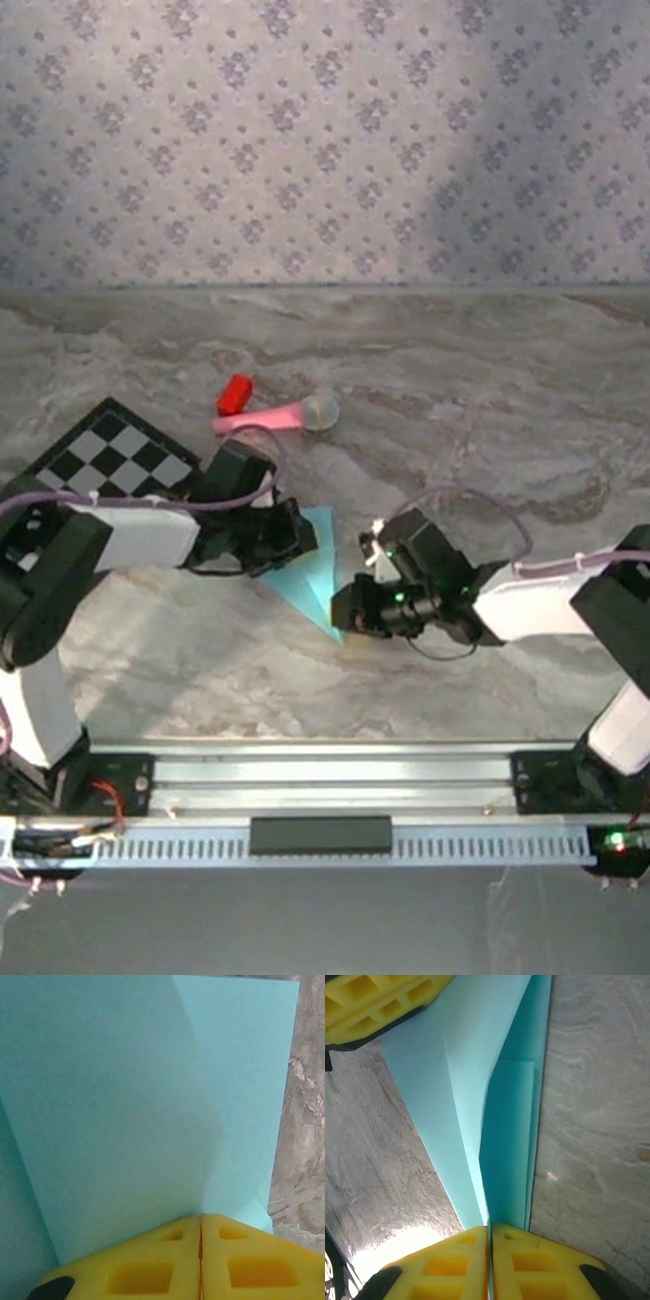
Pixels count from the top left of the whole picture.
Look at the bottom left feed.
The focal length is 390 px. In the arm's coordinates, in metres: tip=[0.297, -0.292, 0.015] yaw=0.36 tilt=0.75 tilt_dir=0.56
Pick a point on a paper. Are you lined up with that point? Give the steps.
Paper: at (88, 1079)
Where the gripper would land if lowered straight down: (194, 1234)
Offset right in the image ≈ -0.025 m
Offset up in the image ≈ 0.044 m
Image right, in the arm's axes = (cos(yaw), sin(yaw)) = (cos(0.36), sin(0.36)) = (0.936, 0.352)
Image up, in the arm's axes = (-sin(yaw), cos(yaw)) = (-0.352, 0.936)
Move = offset right * image right + offset up * image up = -0.025 * (0.936, 0.352) + 0.044 * (-0.352, 0.936) = (-0.039, 0.032) m
Target = tip + move = (0.297, -0.292) + (-0.039, 0.032) = (0.258, -0.260) m
Length of the move = sqrt((-0.039)^2 + 0.032^2) = 0.050 m
Lined up (within 0.02 m)? 0.050 >= 0.02, so no
